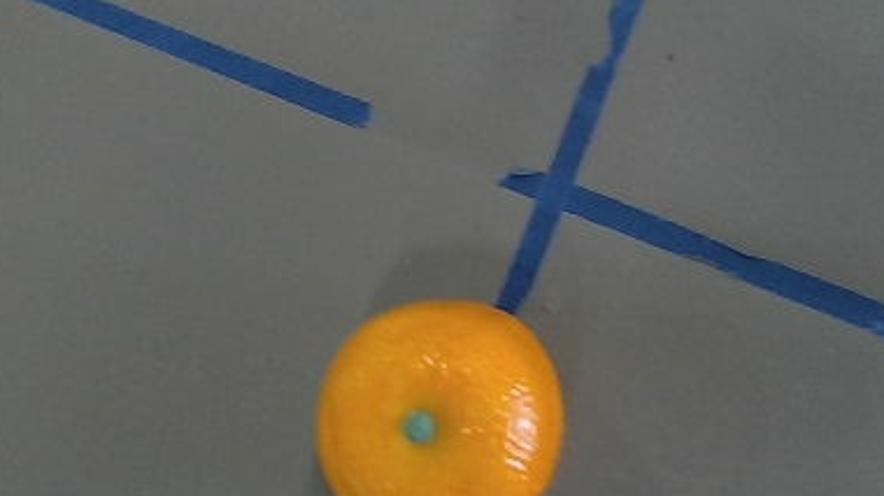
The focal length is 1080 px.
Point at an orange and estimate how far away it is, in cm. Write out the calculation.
Location: (438, 401)
Edges: (317, 427), (561, 427)
Size in pixels = 561 - 317 = 244 px
Actual size ≈ 7.4 cm
Distance from the camera = focal length · actual size / size in pixels = 1080 · 7.4 / 244 = 32.8 cm
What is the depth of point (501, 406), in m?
0.318
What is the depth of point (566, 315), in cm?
35.9
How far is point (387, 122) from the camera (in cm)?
38.0
